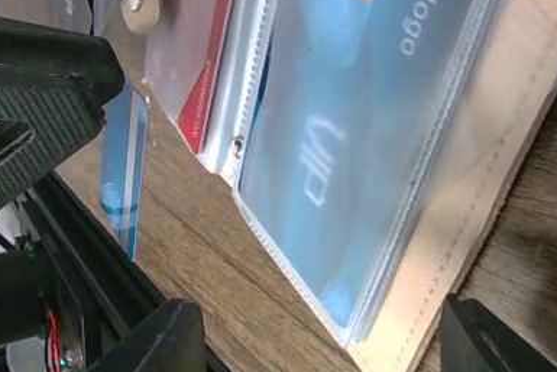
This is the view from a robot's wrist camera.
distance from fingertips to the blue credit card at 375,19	5.9 centimeters
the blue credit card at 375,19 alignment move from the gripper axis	right 1.0 centimeters and up 4.4 centimeters
